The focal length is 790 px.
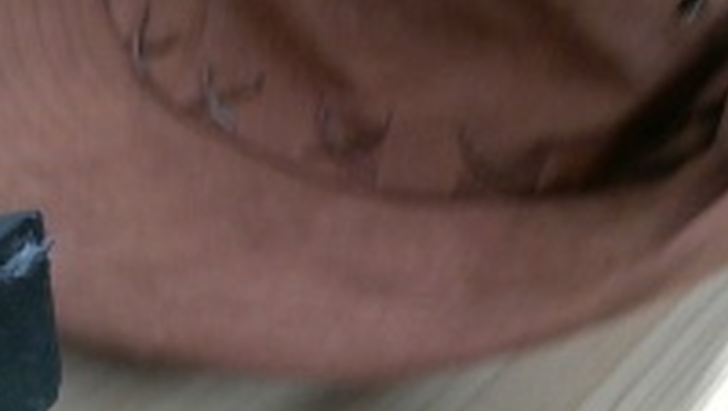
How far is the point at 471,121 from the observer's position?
0.19 metres

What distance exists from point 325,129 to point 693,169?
0.09 metres

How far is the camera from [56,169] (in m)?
0.18

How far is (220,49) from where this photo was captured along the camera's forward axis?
210 mm

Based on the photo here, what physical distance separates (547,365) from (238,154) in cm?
9.2

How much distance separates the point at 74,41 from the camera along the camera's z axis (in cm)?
22.3

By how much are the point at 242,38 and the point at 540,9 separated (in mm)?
78

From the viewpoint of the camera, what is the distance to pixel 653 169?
0.651 ft

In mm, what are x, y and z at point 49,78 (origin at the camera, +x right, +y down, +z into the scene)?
(-85, -34, 209)

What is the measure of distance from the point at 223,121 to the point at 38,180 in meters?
0.05

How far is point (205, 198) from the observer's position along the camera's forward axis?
7.40 inches

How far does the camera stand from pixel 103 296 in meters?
0.14

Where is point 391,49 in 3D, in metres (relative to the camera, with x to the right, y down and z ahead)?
(0.006, -0.037, 0.186)

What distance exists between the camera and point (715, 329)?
197mm

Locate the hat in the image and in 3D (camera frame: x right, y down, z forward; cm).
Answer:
(351, 67), at (-0.3, -3.4, 19.2)
